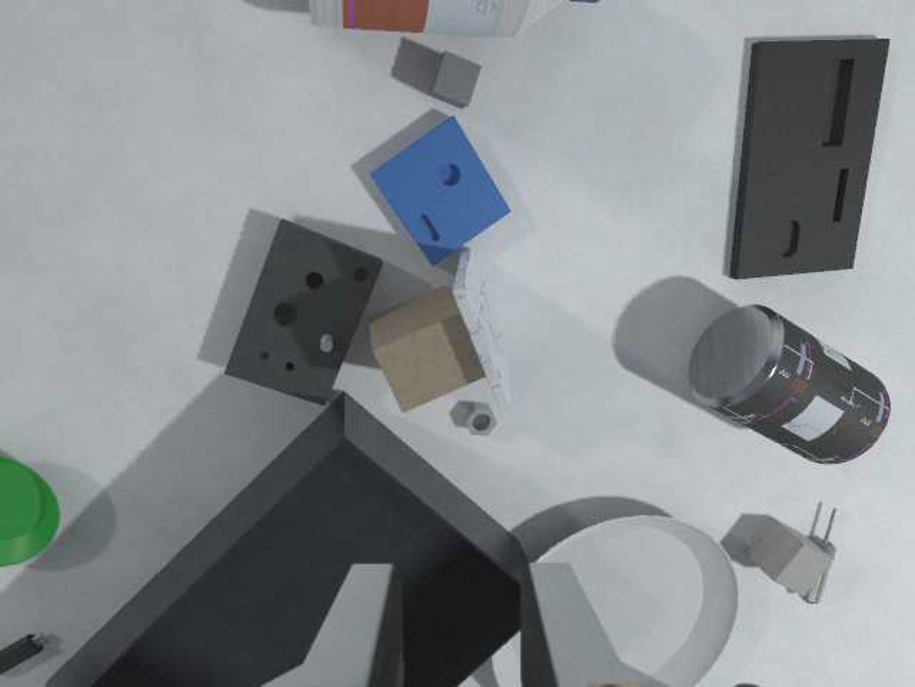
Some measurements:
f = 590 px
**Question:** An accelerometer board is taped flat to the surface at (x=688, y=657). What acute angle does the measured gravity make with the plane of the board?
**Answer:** 50 deg.

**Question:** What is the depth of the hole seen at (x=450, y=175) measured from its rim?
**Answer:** 0.005 meters.

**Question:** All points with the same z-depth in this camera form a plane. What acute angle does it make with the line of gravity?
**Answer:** 70 deg.

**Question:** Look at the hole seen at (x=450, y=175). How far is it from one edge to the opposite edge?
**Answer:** 0.013 meters.

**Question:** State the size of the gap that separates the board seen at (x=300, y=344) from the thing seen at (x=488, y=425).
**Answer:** 0.092 meters.

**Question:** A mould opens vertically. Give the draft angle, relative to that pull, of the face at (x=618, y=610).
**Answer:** 90 deg.

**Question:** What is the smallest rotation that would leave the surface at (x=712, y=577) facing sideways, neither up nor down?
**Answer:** 50 deg.

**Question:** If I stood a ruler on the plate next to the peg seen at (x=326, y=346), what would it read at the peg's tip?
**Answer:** 0.014 meters.

